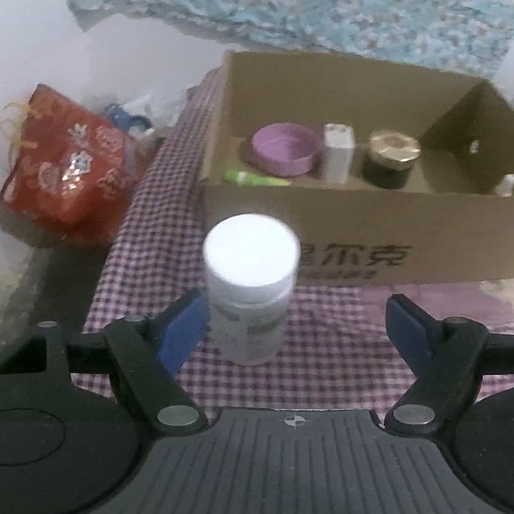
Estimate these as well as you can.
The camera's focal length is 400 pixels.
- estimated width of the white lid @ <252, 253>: 5.0 cm
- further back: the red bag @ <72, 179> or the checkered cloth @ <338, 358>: The red bag
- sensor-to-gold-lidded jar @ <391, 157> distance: 39.1 cm
